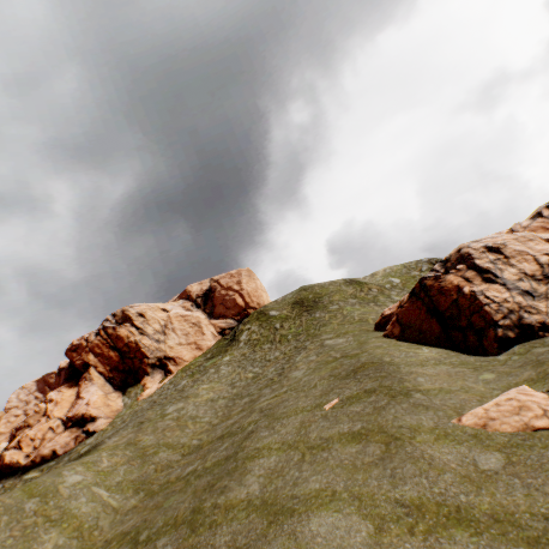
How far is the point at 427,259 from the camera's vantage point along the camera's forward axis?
4525 centimetres

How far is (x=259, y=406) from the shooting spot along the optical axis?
21823mm

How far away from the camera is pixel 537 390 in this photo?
12517 mm

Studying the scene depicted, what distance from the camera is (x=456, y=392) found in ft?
46.5

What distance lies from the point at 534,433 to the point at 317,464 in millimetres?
6527

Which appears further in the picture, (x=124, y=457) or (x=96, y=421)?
(x=96, y=421)

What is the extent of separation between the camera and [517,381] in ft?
45.1

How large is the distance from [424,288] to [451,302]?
2.86 metres

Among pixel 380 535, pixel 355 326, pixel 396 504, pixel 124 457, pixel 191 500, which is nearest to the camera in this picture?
pixel 380 535

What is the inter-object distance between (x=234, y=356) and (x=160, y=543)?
2539cm

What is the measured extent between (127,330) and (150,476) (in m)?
29.9

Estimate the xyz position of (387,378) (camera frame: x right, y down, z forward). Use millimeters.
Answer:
(5169, 4812, 16998)

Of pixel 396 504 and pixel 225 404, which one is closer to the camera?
pixel 396 504

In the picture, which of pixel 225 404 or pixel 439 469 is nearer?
pixel 439 469

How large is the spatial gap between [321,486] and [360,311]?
25780mm

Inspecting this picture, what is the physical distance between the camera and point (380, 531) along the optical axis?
28.1 ft

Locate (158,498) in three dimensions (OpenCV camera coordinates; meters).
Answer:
(-4.99, 9.77, 16.17)

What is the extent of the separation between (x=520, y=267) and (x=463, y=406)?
36.9 feet

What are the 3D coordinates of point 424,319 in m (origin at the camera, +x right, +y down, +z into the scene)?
(9.07, 2.84, 22.62)

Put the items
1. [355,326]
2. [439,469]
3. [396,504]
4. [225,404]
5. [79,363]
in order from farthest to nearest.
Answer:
[79,363] → [355,326] → [225,404] → [439,469] → [396,504]

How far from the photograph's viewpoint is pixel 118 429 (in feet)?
99.6

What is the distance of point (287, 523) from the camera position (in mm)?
9795

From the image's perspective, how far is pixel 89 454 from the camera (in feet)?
81.3
